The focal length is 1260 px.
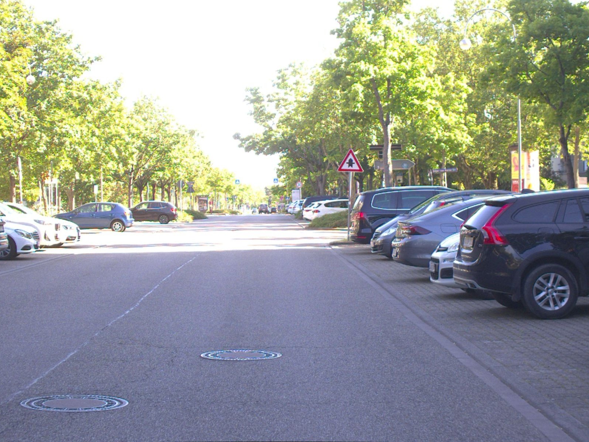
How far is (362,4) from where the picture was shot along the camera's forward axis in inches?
1665

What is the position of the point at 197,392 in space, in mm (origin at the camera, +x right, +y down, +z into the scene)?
(-762, 1333, 9902)

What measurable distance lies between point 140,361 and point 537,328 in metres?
4.97

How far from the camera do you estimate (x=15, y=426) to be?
8.42m

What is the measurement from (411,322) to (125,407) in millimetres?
7158

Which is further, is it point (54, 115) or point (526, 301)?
point (54, 115)

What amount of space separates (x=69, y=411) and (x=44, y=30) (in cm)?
5613

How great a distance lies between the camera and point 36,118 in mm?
52351

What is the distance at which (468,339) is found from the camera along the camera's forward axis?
44.8 ft

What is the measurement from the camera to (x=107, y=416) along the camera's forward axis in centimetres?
879

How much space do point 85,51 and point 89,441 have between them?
53.4 meters

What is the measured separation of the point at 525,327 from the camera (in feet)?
48.1

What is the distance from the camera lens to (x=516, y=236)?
15.0 m

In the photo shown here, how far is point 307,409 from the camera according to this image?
9147mm

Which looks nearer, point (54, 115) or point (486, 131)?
point (54, 115)

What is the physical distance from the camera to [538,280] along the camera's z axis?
14.9 metres

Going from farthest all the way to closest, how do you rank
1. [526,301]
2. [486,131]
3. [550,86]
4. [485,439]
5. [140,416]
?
1. [486,131]
2. [550,86]
3. [526,301]
4. [140,416]
5. [485,439]

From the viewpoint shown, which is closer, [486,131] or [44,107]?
[44,107]

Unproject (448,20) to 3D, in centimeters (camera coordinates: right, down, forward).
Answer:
(959, -1242, 7896)

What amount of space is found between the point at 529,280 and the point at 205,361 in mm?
4742

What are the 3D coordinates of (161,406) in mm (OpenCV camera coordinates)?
(-980, 1356, 9251)

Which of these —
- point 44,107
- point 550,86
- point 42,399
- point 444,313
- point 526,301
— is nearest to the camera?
point 42,399

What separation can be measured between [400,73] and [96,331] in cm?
2799
